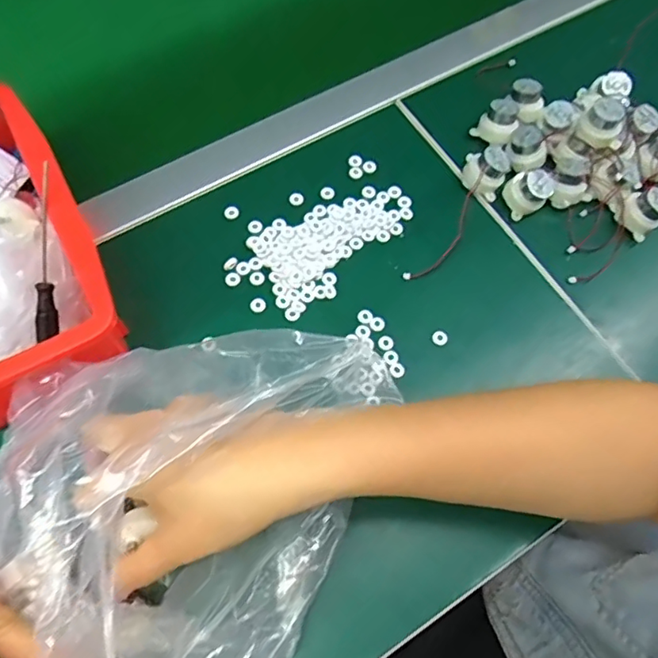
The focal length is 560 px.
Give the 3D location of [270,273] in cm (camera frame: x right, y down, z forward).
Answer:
(-4.4, -4.2, 42.4)

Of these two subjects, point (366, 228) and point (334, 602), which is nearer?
point (334, 602)

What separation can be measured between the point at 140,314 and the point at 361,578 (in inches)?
9.38

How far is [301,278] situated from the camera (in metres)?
0.419

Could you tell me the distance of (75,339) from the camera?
324 mm

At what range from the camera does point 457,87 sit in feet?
1.624

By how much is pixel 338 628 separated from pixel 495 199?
0.338 meters

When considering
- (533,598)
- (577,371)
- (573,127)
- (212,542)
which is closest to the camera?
(212,542)

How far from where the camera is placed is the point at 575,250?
441 millimetres

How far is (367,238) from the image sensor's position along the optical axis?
44.1 cm

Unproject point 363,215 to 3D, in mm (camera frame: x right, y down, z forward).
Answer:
(28, -91, 445)

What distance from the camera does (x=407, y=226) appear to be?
1.471 ft

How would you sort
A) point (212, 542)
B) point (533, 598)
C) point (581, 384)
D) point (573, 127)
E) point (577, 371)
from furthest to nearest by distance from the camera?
point (573, 127) → point (577, 371) → point (533, 598) → point (581, 384) → point (212, 542)

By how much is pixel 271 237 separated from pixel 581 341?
0.812ft

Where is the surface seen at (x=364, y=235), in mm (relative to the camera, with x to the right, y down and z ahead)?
(28, -74, 441)

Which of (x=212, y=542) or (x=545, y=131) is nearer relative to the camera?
(x=212, y=542)

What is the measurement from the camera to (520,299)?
429mm

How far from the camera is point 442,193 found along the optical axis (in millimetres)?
466

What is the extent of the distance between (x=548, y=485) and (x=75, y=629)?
0.786ft

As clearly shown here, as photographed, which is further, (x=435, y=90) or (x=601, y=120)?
(x=435, y=90)

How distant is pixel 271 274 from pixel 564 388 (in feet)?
0.720

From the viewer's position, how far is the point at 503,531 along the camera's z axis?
36.5 cm

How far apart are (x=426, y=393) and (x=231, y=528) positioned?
181 millimetres
